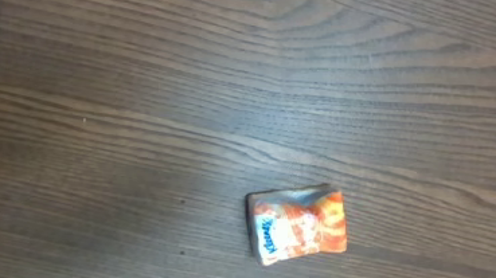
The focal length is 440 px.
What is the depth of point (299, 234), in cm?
34.1
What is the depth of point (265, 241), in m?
0.341
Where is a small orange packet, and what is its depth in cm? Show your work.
Position in the image: (296, 219)
Edge pixels: (249, 230), (345, 218)
Span in the image = sqrt((345 - 249)^2 + (230 - 218)^2) = 97 px
Actual span: about 7.7 cm
Depth = focal length * actual span / span in the image = 440 * 7.7 / 97 = 34.9 cm
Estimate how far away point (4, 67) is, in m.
0.325
